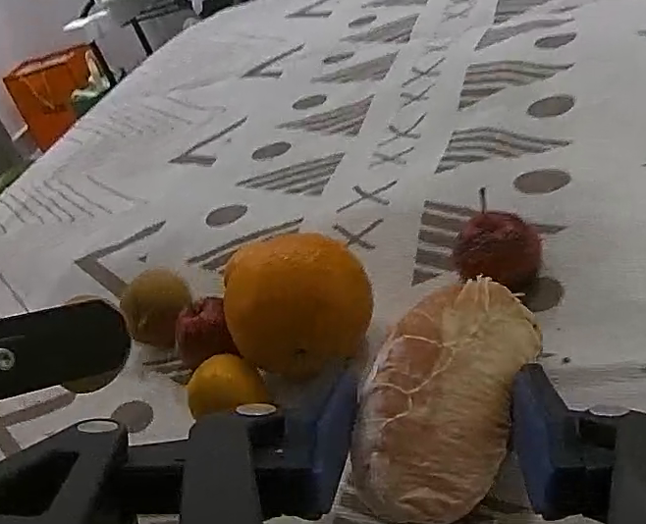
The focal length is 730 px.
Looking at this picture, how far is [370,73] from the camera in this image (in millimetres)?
359

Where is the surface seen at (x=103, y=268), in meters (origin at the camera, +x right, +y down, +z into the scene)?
(-0.095, 0.004, 0.307)

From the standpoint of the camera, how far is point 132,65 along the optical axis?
7.261ft

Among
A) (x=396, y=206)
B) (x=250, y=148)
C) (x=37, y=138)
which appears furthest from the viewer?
(x=37, y=138)

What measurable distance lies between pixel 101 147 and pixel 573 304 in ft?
1.059

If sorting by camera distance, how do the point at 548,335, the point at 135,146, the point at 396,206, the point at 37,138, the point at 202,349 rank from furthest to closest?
the point at 37,138, the point at 135,146, the point at 396,206, the point at 202,349, the point at 548,335

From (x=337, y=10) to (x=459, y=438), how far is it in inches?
15.14

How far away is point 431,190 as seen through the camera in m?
0.252

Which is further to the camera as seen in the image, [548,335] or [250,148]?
[250,148]

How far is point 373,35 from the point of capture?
0.397 metres

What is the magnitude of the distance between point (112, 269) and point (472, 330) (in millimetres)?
210

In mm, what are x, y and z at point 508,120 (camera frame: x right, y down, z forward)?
(70, -54, 270)

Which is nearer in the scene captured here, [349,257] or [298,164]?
[349,257]

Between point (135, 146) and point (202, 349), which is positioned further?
point (135, 146)

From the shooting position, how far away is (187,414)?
0.746 ft

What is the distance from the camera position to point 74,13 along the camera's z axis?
2.288m

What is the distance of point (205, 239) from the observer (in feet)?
0.946

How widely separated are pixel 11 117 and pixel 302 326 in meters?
2.838

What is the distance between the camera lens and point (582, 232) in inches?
8.40

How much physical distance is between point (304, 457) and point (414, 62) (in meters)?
0.279

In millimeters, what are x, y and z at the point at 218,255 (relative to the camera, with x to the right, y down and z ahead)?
(-40, -2, 278)

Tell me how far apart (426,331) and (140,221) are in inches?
8.57

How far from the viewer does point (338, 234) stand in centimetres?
25.7
